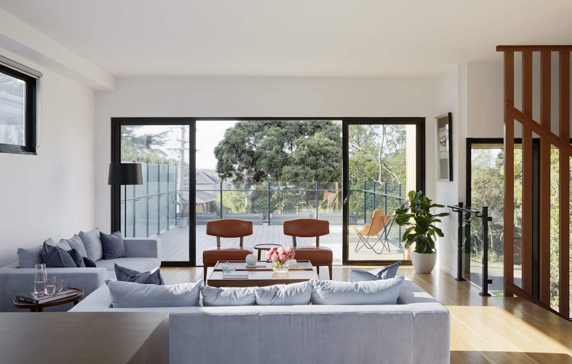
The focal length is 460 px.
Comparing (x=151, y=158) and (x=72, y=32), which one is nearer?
(x=72, y=32)

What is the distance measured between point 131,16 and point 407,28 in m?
2.70

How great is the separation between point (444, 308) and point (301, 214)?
585 centimetres

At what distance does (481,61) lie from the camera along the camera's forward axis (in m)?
6.19

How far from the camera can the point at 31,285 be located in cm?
406

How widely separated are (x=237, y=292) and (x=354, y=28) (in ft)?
9.86

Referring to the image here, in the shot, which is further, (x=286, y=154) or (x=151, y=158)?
(x=286, y=154)

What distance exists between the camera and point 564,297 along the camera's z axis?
17.0 feet

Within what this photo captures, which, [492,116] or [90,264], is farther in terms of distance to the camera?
[492,116]

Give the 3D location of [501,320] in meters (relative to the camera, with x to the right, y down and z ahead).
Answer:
(2.08, 1.34, 4.46)

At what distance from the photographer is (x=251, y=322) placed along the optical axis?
2793 millimetres

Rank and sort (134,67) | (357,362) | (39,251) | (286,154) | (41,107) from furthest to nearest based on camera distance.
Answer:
(286,154) > (134,67) > (41,107) > (39,251) > (357,362)

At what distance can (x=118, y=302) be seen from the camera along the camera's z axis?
2893 mm

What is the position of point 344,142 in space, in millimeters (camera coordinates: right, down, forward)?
(896, -613, 7121)

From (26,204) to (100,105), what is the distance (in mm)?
2400

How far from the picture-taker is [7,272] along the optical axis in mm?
4125

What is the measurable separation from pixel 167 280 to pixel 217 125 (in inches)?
106

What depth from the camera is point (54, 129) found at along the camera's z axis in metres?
5.68

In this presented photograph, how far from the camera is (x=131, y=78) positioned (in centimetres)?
700

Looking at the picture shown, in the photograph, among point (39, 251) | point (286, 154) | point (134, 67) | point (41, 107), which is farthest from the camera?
point (286, 154)

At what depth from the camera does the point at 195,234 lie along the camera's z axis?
721cm

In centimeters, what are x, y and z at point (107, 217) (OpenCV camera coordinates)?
(-274, 54, 709)

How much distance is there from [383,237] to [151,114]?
4043 millimetres
